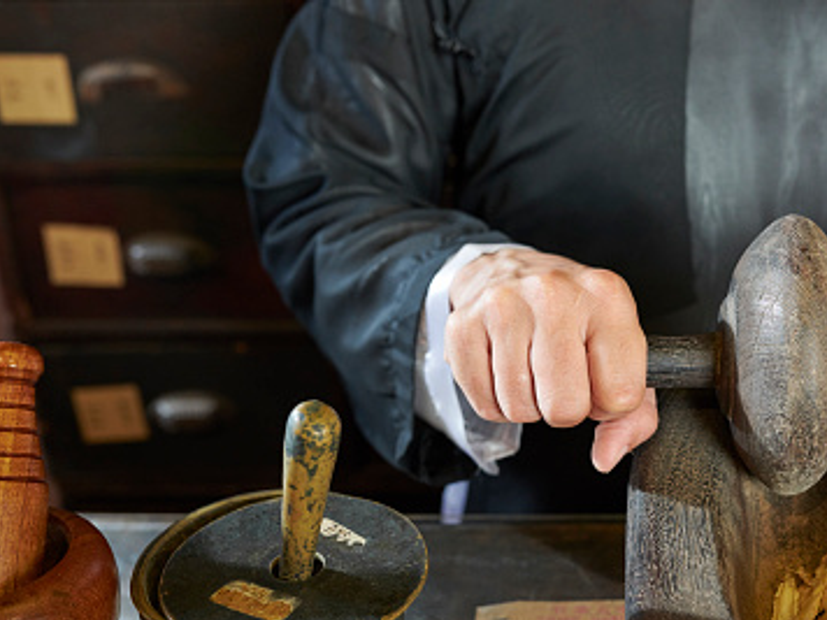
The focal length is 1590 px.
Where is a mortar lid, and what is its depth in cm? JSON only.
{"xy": [282, 609], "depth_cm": 78.5}
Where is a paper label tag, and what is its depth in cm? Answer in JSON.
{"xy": [256, 600], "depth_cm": 78.9}
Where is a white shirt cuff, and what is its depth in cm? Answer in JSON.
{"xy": [440, 375], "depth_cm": 96.7}
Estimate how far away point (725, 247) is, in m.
1.065
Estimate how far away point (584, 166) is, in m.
1.062
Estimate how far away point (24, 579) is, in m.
0.774
